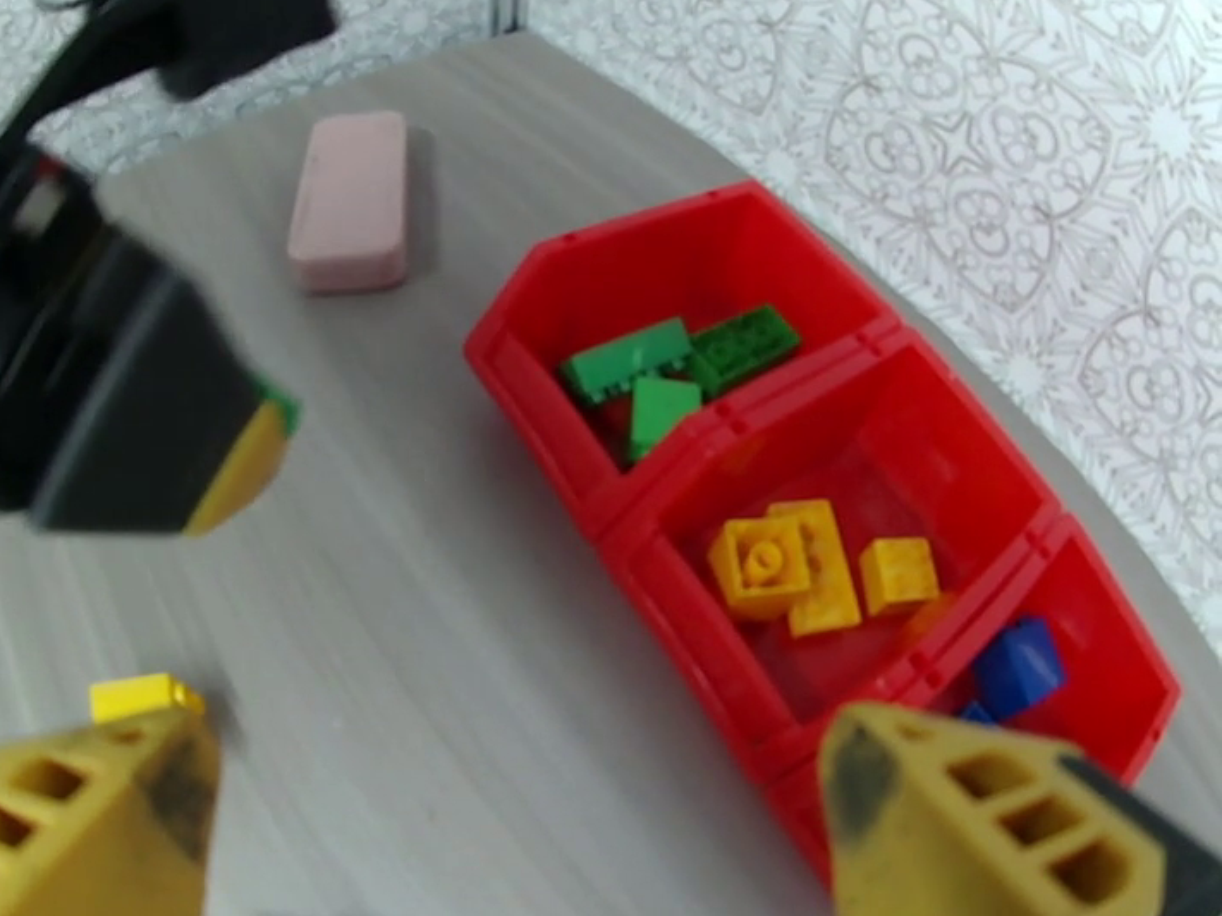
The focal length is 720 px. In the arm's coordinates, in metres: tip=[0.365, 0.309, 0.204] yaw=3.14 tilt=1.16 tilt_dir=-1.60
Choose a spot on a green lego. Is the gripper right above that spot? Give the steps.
Green lego: at (751, 342)
Going straight down, the gripper lands at: (516, 843)
Offset right in the picture ≈ 0.125 m
Offset up in the picture ≈ 0.238 m
Picture right, in the arm's axes = (cos(yaw), sin(yaw)) = (cos(3.14), sin(3.14)) = (-1.000, 0.002)
Picture up, in the arm's axes = (-sin(yaw), cos(yaw)) = (-0.002, -1.000)
Move = offset right · picture right + offset up · picture up = 0.125 · (-1.000, 0.002) + 0.238 · (-0.002, -1.000) = (-0.125, -0.238) m
Goal = tip + move = (0.365, 0.309) + (-0.125, -0.238) = (0.240, 0.071) m
Distance to move = √((-0.125)² + (-0.238)²) = 0.269 m
Lined up (within 0.02 m)? 0.269 ≥ 0.02, so no
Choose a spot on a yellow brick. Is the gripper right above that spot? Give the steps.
Yellow brick: at (827, 607)
Going straight down, the gripper lands at: (516, 843)
Offset right in the picture ≈ 0.137 m
Offset up in the picture ≈ 0.092 m
Picture right, in the arm's axes = (cos(yaw), sin(yaw)) = (cos(3.14), sin(3.14)) = (-1.000, 0.002)
Picture up, in the arm's axes = (-sin(yaw), cos(yaw)) = (-0.002, -1.000)
Move = offset right · picture right + offset up · picture up = 0.137 · (-1.000, 0.002) + 0.092 · (-0.002, -1.000) = (-0.137, -0.092) m
Goal = tip + move = (0.365, 0.309) + (-0.137, -0.092) = (0.228, 0.217) m
Distance to move = √((-0.137)² + (-0.092)²) = 0.165 m
Lined up (within 0.02 m)? 0.165 ≥ 0.02, so no
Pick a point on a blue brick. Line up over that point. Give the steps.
Blue brick: at (1018, 669)
Going straight down, the gripper lands at: (516, 843)
Offset right in the picture ≈ 0.227 m
Offset up in the picture ≈ 0.041 m
Picture right, in the arm's axes = (cos(yaw), sin(yaw)) = (cos(3.14), sin(3.14)) = (-1.000, 0.002)
Picture up, in the arm's axes = (-sin(yaw), cos(yaw)) = (-0.002, -1.000)
Move = offset right · picture right + offset up · picture up = 0.227 · (-1.000, 0.002) + 0.041 · (-0.002, -1.000) = (-0.227, -0.041) m
Goal = tip + move = (0.365, 0.309) + (-0.227, -0.041) = (0.138, 0.268) m
Distance to move = √((-0.227)² + (-0.041)²) = 0.231 m
Lined up before the move (within 0.02 m)? 0.231 ≥ 0.02, so no
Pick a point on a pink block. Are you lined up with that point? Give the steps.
Pink block: at (346, 248)
Going straight down, the gripper lands at: (516, 843)
Offset right in the picture ≈ -0.097 m
Offset up in the picture ≈ 0.297 m
Picture right, in the arm's axes = (cos(yaw), sin(yaw)) = (cos(3.14), sin(3.14)) = (-1.000, 0.002)
Picture up, in the arm's axes = (-sin(yaw), cos(yaw)) = (-0.002, -1.000)
Move = offset right · picture right + offset up · picture up = -0.097 · (-1.000, 0.002) + 0.297 · (-0.002, -1.000) = (0.096, -0.297) m
Goal = tip + move = (0.365, 0.309) + (0.096, -0.297) = (0.461, 0.012) m
Distance to move = √(0.096² + (-0.297)²) = 0.312 m
Lined up (within 0.02 m)? 0.312 ≥ 0.02, so no
